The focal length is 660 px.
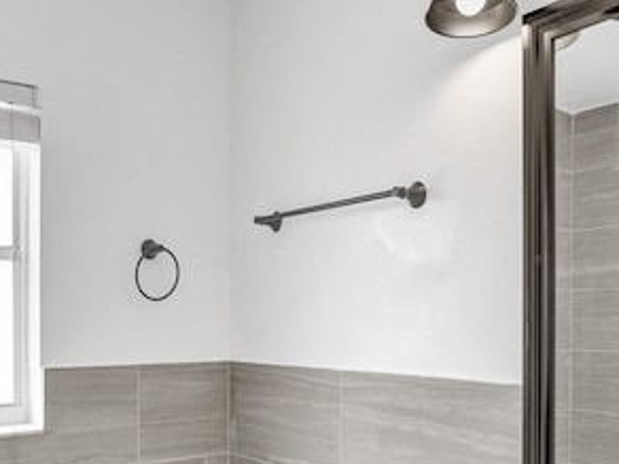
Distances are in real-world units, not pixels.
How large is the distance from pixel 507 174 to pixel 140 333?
3.89ft

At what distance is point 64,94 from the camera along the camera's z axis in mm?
2018

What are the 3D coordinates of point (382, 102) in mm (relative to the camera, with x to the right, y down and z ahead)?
(185, -325, 1838)

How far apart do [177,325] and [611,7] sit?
1.45m

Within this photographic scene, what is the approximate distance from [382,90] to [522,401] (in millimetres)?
889

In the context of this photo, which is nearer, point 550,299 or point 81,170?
point 550,299

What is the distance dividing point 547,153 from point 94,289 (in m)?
1.31

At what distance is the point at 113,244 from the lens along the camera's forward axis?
6.71 ft

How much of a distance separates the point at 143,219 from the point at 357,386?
88 cm

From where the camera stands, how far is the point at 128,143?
6.97ft

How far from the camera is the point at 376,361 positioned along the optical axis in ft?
5.72

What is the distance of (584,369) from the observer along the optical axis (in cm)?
133

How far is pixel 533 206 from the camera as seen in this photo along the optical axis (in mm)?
1419

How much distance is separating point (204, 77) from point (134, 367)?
3.33ft

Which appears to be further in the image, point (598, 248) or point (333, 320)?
point (333, 320)

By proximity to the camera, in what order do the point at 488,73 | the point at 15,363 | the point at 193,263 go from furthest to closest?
the point at 193,263
the point at 15,363
the point at 488,73

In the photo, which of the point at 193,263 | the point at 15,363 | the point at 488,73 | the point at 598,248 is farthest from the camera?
the point at 193,263

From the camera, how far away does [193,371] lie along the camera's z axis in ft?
7.03

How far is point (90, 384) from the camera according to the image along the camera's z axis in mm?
1912

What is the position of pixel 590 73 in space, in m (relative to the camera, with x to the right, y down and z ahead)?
(0.54, -0.29, 1.40)

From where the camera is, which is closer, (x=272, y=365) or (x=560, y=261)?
(x=560, y=261)

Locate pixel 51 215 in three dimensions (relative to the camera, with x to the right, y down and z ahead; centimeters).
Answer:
(-76, -4, 193)
